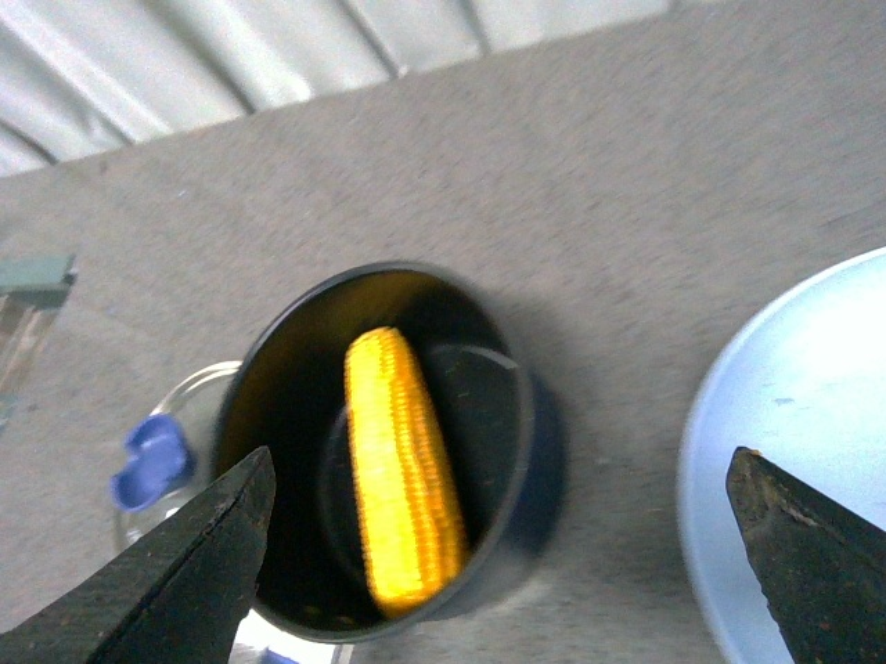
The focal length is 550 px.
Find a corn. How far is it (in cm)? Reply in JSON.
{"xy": [413, 538], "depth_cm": 24.5}
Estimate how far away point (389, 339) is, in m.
0.307
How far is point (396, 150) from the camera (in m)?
0.445
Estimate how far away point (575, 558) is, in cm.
26.5
